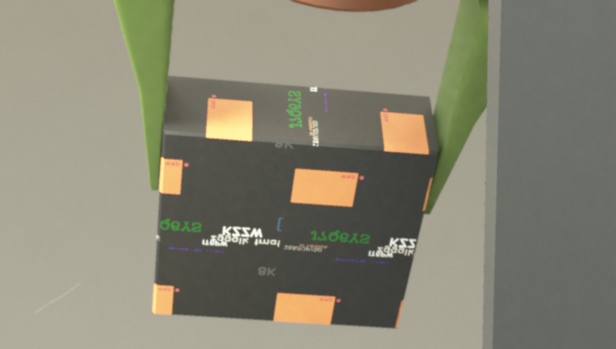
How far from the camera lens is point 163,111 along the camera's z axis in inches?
14.02

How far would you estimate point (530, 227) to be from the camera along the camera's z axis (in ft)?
0.759

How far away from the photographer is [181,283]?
0.396 m

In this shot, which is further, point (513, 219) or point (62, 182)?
point (62, 182)

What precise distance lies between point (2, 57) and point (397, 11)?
10.70 inches

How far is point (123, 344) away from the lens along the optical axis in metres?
0.653

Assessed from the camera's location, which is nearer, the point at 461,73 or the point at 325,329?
the point at 461,73

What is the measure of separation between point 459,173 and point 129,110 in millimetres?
218

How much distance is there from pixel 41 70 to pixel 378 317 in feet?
1.624

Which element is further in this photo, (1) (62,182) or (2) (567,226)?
(1) (62,182)

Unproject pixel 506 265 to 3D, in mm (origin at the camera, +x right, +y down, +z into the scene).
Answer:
(37, 17, 237)

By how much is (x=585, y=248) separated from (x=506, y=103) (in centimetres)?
4.0

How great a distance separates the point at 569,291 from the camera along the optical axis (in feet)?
0.800

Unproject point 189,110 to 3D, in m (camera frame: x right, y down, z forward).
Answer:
(-0.034, -0.019, 0.366)

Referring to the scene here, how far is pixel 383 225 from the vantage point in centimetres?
38.2

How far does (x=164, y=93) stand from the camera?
351 millimetres

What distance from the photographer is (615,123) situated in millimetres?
218
